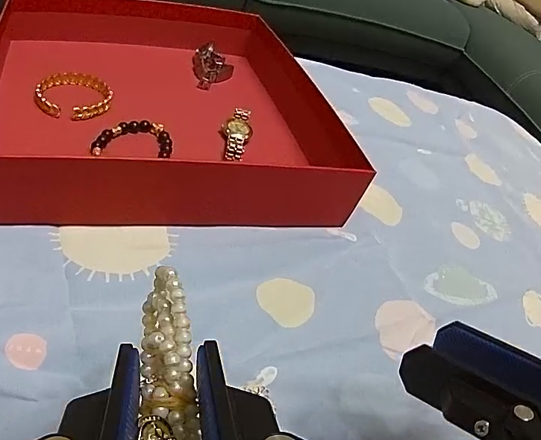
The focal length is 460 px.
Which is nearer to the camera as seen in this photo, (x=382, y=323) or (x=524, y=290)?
(x=382, y=323)

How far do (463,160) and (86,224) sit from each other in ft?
1.265

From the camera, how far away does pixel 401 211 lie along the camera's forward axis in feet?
1.158

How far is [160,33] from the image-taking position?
1.333ft

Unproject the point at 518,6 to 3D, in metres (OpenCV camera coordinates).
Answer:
(1.034, -0.836, 1.514)

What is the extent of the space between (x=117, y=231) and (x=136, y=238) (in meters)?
0.012

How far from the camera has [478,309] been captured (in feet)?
1.010

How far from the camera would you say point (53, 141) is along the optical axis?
0.278m

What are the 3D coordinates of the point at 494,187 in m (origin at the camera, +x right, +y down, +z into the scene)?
(0.240, -0.037, 0.451)

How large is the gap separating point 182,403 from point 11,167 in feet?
0.489

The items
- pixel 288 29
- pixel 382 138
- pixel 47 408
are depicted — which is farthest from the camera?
pixel 288 29

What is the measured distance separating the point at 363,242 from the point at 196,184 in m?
0.127

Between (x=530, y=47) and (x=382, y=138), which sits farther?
(x=530, y=47)

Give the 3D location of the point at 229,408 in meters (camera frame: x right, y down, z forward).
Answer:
(-0.007, 0.038, 0.089)

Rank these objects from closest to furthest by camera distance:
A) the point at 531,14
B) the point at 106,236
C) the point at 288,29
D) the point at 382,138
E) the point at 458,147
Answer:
the point at 106,236 < the point at 382,138 < the point at 458,147 < the point at 288,29 < the point at 531,14

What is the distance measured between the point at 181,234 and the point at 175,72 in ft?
0.642

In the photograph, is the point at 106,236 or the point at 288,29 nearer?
the point at 106,236

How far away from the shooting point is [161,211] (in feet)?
0.820

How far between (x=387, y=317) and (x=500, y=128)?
1.481 ft

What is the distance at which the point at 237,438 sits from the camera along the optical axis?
81 mm

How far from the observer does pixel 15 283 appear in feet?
0.658

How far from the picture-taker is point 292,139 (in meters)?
0.372

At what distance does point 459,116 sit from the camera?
0.551 meters
